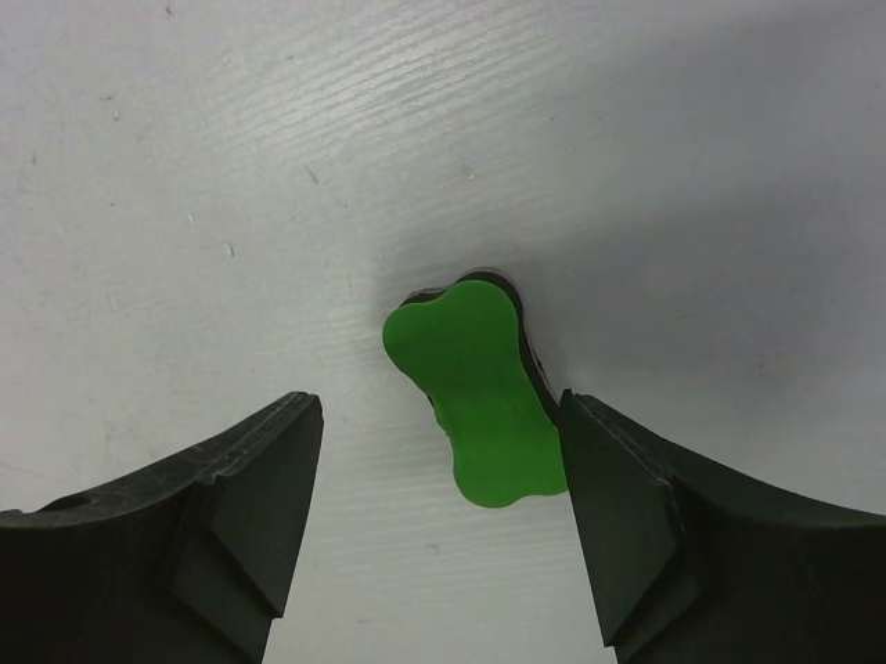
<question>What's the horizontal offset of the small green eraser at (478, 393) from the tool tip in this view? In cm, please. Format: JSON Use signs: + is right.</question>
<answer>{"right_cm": 1.4}</answer>
